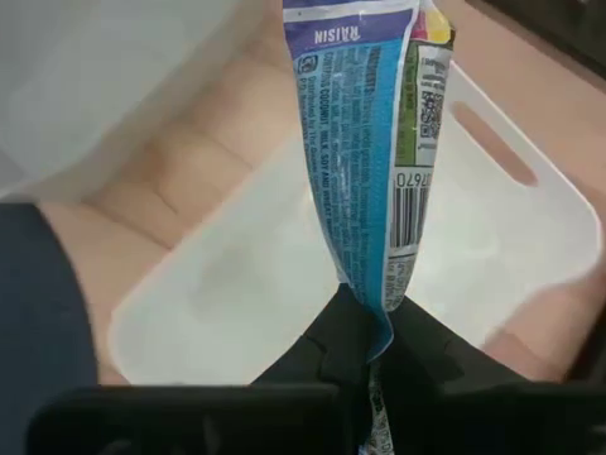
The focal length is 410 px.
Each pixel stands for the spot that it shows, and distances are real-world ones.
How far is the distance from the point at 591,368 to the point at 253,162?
24.7 centimetres

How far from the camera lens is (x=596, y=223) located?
17.4cm

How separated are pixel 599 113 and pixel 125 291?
0.33 meters

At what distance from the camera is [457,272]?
23.7 cm

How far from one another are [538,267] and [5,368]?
1.006 ft

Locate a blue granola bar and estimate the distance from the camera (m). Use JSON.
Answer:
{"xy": [359, 151], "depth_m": 0.077}

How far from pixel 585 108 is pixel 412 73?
25.8 cm

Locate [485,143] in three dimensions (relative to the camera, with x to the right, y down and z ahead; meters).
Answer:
(0.095, -0.044, 0.207)

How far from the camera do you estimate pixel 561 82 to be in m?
0.26

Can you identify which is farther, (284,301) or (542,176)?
(284,301)

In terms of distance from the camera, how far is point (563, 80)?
10.34 inches

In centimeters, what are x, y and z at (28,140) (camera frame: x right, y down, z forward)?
(-16.4, -5.2, 25.2)

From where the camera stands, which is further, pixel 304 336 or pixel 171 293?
pixel 171 293

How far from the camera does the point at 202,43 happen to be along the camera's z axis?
0.25m

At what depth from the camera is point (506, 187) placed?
8.36 inches

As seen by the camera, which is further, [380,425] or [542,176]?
[542,176]

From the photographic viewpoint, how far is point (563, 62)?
0.26 meters

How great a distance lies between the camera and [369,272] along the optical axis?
0.08m
